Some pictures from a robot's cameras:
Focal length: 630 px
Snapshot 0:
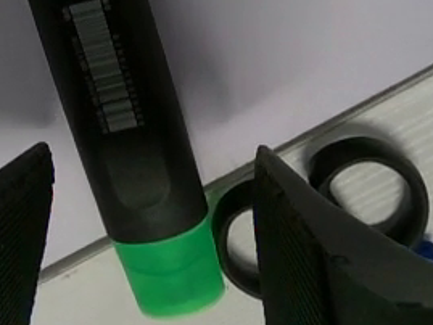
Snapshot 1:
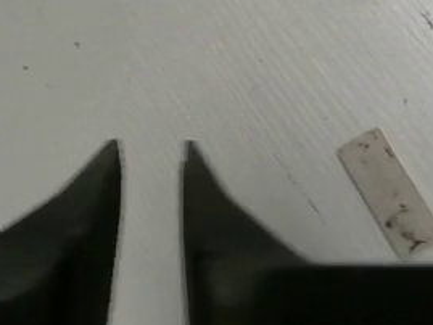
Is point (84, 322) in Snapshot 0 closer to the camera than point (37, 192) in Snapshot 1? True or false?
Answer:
true
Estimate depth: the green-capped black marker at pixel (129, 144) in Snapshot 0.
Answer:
14.7 cm
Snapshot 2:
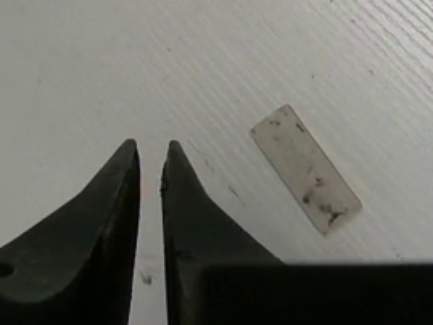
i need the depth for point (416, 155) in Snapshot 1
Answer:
28.4 cm
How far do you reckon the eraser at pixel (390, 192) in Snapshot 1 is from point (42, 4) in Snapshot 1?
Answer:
20.6 cm
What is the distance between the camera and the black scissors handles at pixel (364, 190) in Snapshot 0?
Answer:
18.9 cm
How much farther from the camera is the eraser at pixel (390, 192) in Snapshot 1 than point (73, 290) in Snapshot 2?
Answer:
22.1 cm
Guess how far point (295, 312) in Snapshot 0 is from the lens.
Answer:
9.7 cm
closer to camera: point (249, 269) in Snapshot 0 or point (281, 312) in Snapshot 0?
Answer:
point (281, 312) in Snapshot 0
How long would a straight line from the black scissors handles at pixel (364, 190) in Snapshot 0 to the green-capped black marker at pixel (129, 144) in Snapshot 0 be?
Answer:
7.7 cm
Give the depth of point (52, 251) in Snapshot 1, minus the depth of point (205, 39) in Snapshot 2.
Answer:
-20.6 cm
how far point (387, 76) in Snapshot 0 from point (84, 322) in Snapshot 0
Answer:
12.5 cm
